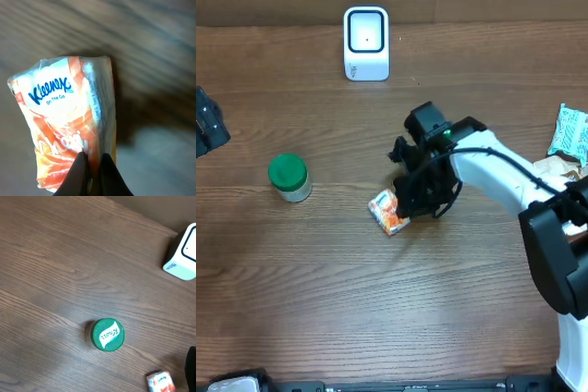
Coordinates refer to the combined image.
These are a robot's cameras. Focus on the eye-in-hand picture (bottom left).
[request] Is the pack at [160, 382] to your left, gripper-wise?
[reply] no
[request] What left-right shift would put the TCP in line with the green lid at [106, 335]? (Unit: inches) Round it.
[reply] 2 right
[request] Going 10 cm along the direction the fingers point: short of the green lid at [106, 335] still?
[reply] yes
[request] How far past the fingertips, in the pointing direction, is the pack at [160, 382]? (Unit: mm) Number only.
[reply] 206
